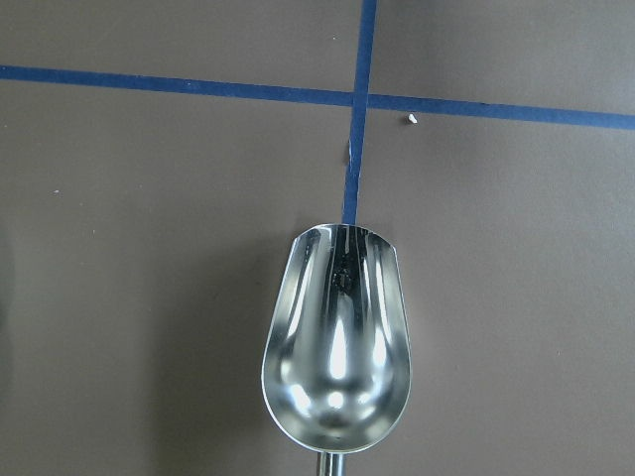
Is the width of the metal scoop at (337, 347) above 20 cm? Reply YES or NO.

NO

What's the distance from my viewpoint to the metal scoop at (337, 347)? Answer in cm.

About 30.6 cm.

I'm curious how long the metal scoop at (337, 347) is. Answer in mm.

Approximately 153 mm.

